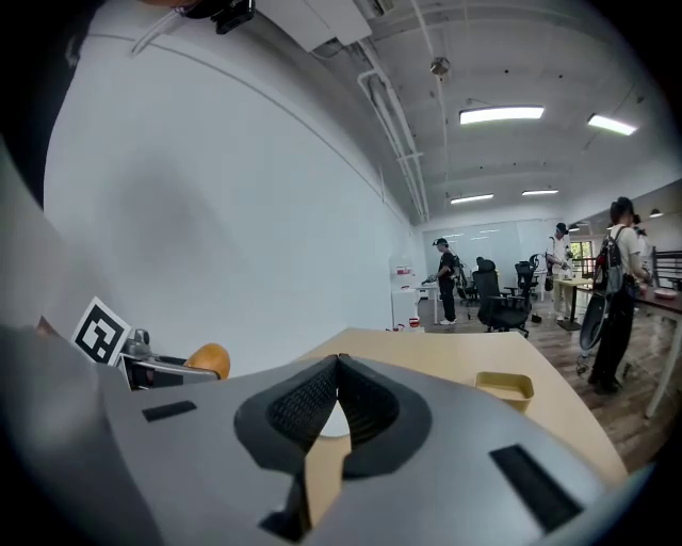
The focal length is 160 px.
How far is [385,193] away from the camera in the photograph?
2.16 metres

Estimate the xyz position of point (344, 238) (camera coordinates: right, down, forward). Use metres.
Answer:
(0.025, -0.260, 1.119)

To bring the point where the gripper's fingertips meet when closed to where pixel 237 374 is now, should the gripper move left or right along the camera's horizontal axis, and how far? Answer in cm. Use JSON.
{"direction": "left", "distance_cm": 34.3}

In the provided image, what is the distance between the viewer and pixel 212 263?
41.7 cm

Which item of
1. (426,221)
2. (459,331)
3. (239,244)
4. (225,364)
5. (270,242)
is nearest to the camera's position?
(225,364)

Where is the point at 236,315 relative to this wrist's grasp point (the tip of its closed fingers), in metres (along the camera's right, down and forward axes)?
(-0.340, 0.079, 0.362)

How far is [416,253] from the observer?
437.9cm

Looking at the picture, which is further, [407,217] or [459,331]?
[407,217]

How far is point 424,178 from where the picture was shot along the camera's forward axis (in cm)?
373.8

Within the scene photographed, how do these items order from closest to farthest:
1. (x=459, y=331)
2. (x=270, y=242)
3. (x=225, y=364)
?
(x=225, y=364) → (x=270, y=242) → (x=459, y=331)

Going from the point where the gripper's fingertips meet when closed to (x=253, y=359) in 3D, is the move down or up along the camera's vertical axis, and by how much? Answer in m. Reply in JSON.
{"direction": "down", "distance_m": 0.251}

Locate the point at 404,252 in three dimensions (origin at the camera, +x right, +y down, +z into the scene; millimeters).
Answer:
(1229, -445, 2990)

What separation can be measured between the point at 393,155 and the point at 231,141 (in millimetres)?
3222

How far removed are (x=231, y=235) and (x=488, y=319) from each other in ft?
7.85

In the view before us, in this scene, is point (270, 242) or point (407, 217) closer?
point (270, 242)

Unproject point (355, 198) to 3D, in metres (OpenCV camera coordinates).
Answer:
(0.124, -0.665, 1.323)

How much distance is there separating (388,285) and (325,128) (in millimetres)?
1722

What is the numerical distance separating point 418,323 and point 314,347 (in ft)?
4.35

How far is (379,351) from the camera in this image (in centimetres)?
68.3

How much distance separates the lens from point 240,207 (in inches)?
19.68

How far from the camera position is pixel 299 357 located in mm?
670

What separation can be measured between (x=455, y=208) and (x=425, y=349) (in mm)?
4908

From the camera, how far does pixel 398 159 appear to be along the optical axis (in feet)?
6.16

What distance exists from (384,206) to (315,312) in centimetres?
184.4

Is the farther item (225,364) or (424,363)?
(424,363)

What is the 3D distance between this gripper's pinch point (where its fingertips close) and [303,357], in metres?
0.67

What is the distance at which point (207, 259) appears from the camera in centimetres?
40.4
